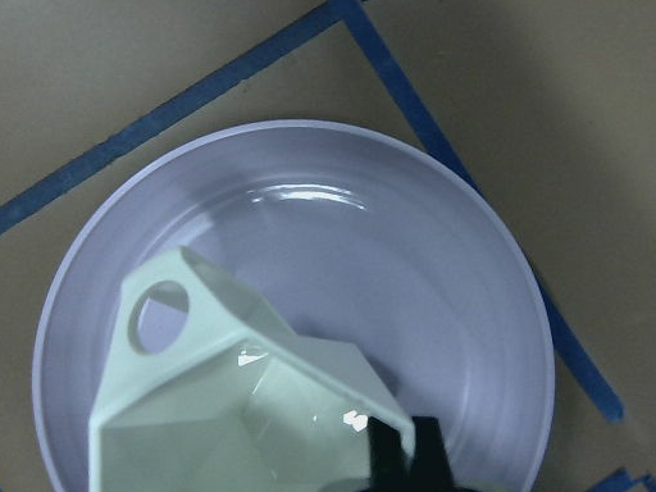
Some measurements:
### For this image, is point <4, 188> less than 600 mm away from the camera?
yes

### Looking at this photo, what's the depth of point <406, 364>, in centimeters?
I'd estimate 26.9 cm.

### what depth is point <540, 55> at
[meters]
I'd estimate 0.259 m.

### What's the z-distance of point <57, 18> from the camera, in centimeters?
Somewhere near 26.2 cm.

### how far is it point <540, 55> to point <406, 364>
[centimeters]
About 15.0 cm.

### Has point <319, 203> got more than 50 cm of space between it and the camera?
no

